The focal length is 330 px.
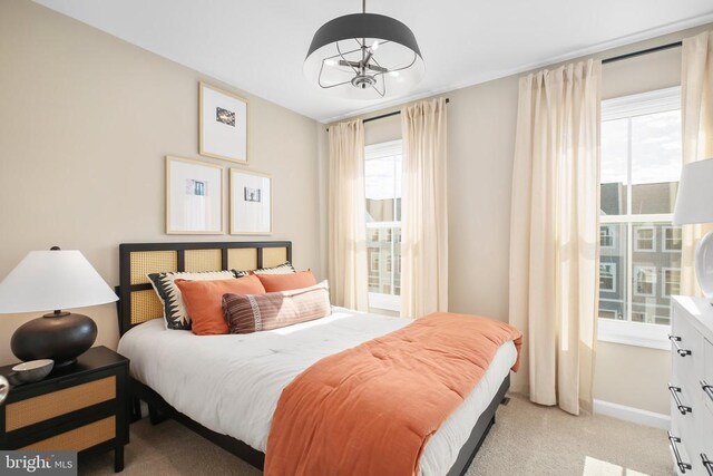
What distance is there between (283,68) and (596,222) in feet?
9.08

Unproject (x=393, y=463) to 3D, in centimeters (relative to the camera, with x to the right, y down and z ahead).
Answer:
(12, 71, 105)

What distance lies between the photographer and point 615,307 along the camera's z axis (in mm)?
2625

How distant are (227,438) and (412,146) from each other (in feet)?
9.29

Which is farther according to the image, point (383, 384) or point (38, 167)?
point (38, 167)

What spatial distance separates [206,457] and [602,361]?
9.39ft

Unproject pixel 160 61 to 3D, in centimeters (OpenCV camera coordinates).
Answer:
(-155, -139, 264)

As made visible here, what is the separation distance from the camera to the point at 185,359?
189cm

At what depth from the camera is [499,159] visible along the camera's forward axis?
2979 millimetres

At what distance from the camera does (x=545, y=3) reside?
206 cm

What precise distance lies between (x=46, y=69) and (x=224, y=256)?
5.63 feet

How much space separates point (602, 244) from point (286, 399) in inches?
105

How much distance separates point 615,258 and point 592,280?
0.36m

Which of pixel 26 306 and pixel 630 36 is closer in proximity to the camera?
pixel 26 306

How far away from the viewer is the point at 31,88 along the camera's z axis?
2045 mm

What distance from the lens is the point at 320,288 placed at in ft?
9.48

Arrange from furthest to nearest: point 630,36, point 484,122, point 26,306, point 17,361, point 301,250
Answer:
1. point 301,250
2. point 484,122
3. point 630,36
4. point 17,361
5. point 26,306

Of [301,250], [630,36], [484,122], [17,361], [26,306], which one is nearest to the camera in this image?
[26,306]

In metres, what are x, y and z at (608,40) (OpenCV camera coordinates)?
(1.83, -1.43, 2.43)

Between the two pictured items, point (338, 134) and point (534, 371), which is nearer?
point (534, 371)

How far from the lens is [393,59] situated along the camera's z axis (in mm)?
1725

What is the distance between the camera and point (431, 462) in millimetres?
1141

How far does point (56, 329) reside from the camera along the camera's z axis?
175cm
